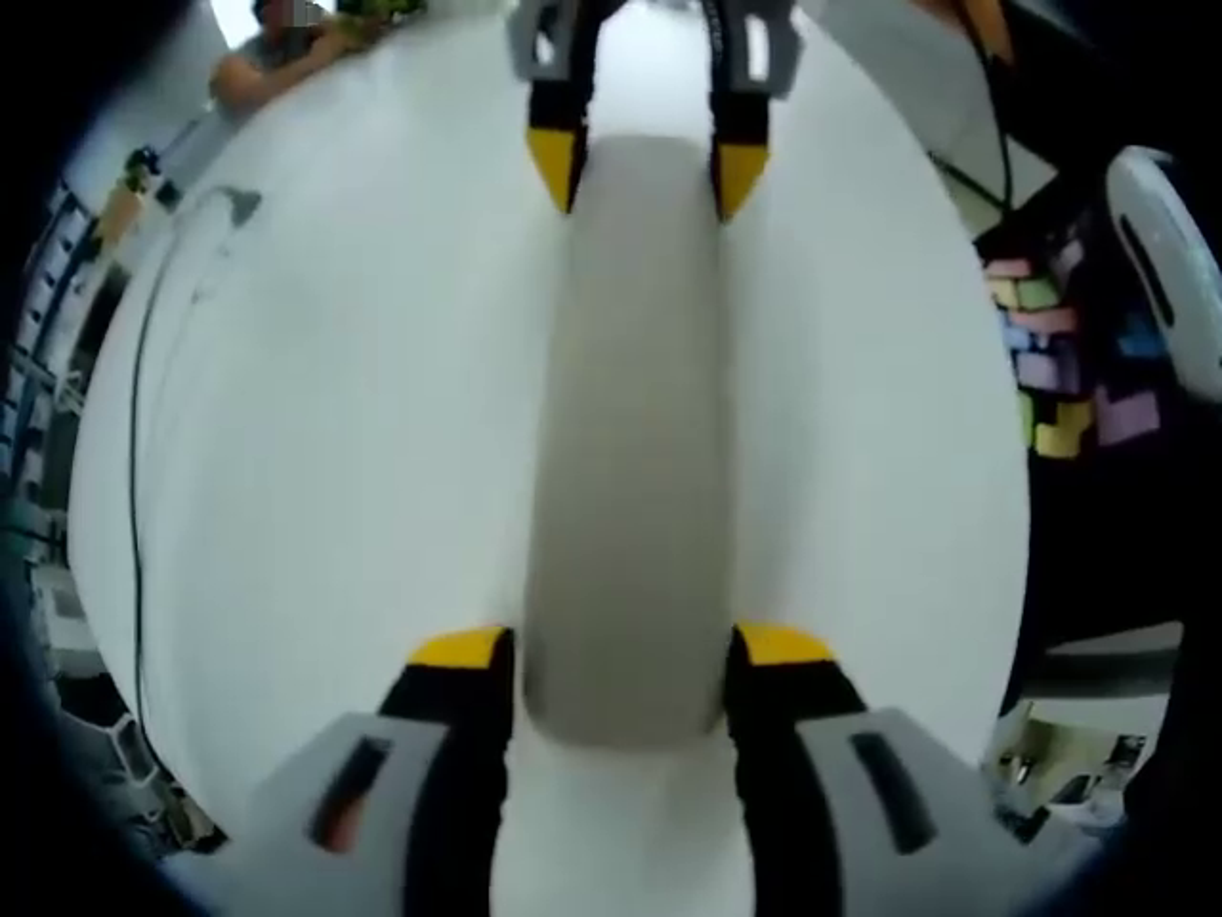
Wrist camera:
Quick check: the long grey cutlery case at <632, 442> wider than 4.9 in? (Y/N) N
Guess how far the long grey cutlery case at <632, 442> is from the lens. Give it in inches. 4.1 in
